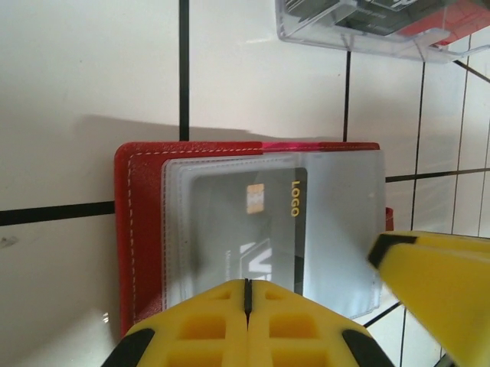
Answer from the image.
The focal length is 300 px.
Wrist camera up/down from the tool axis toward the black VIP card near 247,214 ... up
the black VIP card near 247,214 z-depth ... 114 mm
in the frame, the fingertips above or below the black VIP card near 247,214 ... below
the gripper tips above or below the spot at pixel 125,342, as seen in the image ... above
